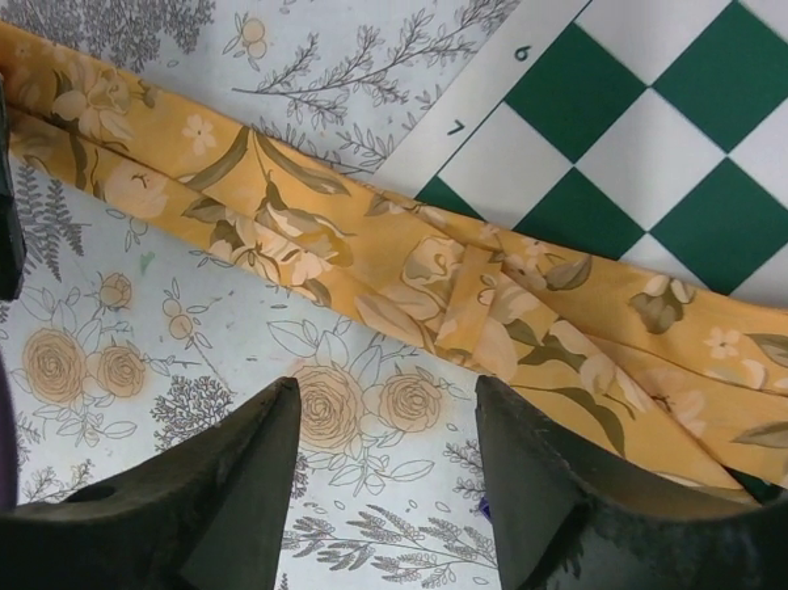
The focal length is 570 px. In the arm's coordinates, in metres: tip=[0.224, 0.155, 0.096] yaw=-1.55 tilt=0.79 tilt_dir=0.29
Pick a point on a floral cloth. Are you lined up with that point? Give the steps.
Floral cloth: pixel (702, 380)
Spot straight below the gripper: (440, 345)
Error right in the picture ≈ 0.094 m
Error up in the picture ≈ -0.009 m
Picture right, in the arm's axes = (cos(yaw), sin(yaw)) = (cos(-1.55), sin(-1.55)) = (0.021, -1.000)
Picture up, in the arm's axes = (-sin(yaw), cos(yaw)) = (1.000, 0.021)
Move = error right × picture right + error up × picture up = 0.094 × (0.021, -1.000) + (-0.009) × (1.000, 0.021) = (-0.007, -0.094) m
Target = tip + move = (0.224, 0.155) + (-0.007, -0.094) = (0.217, 0.061) m
Length of the move = √((-0.007)² + (-0.094)²) = 0.094 m
Lined up (within 0.02 m)? 0.094 ≥ 0.02, so no
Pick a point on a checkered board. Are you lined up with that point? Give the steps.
Checkered board: pixel (691, 137)
Spot straight below the gripper: (440, 345)
Error right in the picture ≈ 0.090 m
Error up in the picture ≈ 0.077 m
Picture right, in the arm's axes = (cos(yaw), sin(yaw)) = (cos(-1.55), sin(-1.55)) = (0.021, -1.000)
Picture up, in the arm's axes = (-sin(yaw), cos(yaw)) = (1.000, 0.021)
Move = error right × picture right + error up × picture up = 0.090 × (0.021, -1.000) + 0.077 × (1.000, 0.021) = (0.079, -0.088) m
Target = tip + move = (0.224, 0.155) + (0.079, -0.088) = (0.303, 0.067) m
Length of the move = √(0.079² + (-0.088)²) = 0.118 m
Lined up (within 0.02 m)? 0.118 ≥ 0.02, so no
